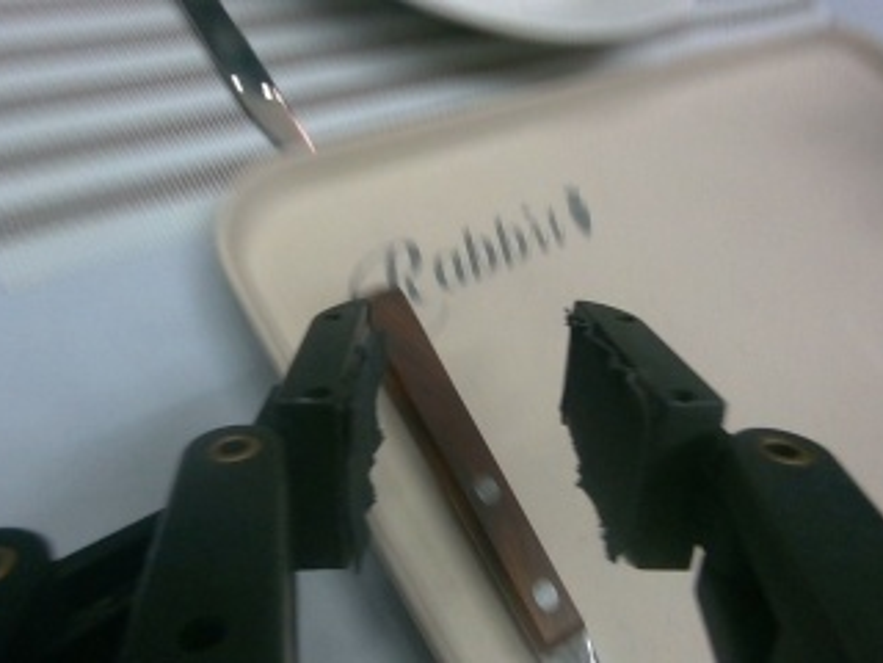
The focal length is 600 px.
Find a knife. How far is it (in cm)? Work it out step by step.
Pixel: (418, 382)
Edges: (451, 496), (500, 469)
Size in pixels = √((500 - 451)² + (496 - 469)²) = 56 px
True size ≈ 1.4 cm
Distance = focal length × true size / size in pixels = 600 × 1.4 / 56 = 15.0 cm
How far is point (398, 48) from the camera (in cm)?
24.0
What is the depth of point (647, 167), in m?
0.240
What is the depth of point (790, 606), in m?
0.053
